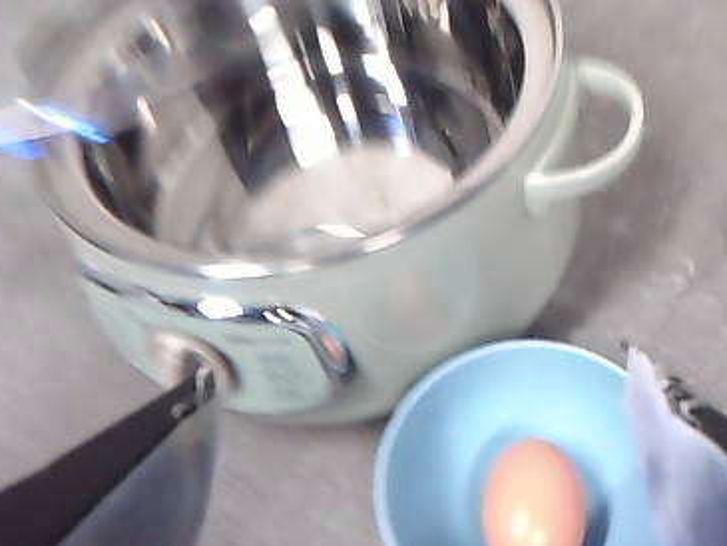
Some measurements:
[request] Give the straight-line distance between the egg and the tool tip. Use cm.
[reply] I estimate 23.8cm.
